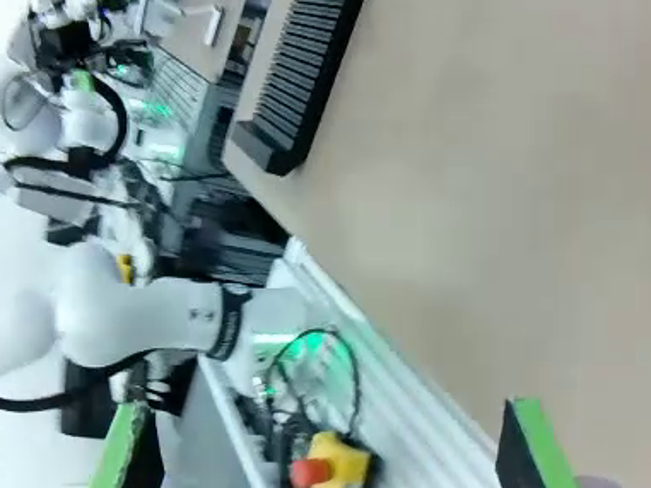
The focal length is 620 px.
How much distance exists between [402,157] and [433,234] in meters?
0.10

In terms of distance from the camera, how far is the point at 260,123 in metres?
0.87

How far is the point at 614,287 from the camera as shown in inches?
14.09

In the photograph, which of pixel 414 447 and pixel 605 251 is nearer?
pixel 605 251

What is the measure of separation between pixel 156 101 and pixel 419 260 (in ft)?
7.49

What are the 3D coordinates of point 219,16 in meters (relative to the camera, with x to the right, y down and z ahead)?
(-0.335, -0.728, 1.849)

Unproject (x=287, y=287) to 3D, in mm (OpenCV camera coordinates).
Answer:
(-66, 76, 1071)

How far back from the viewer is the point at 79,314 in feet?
2.68

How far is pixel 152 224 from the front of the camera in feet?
6.77

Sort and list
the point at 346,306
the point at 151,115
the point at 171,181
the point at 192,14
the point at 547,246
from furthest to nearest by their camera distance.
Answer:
the point at 151,115, the point at 192,14, the point at 171,181, the point at 346,306, the point at 547,246

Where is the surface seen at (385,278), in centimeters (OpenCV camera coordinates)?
(5.7, 3.3, 58.3)

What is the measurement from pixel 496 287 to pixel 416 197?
142 millimetres

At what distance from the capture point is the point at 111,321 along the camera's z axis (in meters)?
0.83

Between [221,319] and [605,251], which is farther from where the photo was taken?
[221,319]

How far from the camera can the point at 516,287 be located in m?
0.43

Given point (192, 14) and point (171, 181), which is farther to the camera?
point (192, 14)

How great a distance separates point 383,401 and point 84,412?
2488 millimetres

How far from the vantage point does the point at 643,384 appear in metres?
0.33

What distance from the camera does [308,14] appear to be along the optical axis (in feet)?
2.62

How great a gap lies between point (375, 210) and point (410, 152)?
74 mm

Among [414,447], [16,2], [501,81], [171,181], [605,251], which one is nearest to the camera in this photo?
[605,251]

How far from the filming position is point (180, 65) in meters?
2.29

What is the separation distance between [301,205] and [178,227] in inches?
51.77
